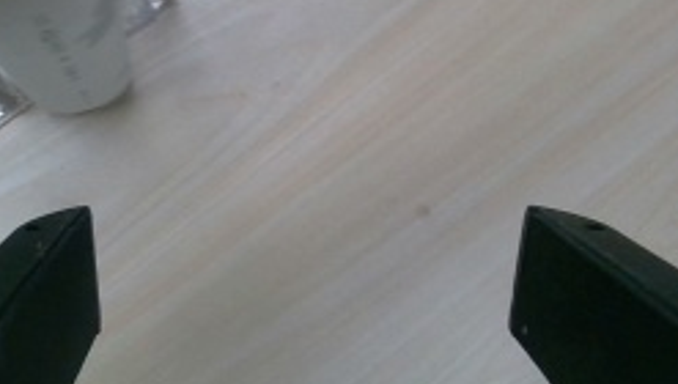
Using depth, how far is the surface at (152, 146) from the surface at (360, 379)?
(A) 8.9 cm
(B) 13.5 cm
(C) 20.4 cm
(B) 13.5 cm
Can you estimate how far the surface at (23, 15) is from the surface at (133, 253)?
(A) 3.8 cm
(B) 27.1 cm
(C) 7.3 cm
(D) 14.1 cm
(D) 14.1 cm
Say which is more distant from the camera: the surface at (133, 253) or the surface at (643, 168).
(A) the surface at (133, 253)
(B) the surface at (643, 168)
(B) the surface at (643, 168)
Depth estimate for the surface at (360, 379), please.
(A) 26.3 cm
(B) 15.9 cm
(A) 26.3 cm
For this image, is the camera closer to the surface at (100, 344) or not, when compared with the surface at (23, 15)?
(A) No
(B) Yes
(A) No
